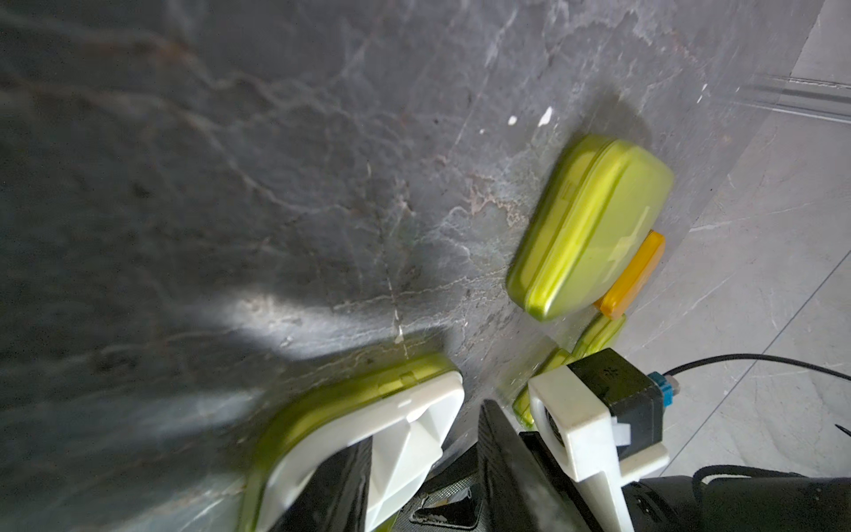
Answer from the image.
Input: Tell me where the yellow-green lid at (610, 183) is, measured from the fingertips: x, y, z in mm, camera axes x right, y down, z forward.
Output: [60, -72, 1]
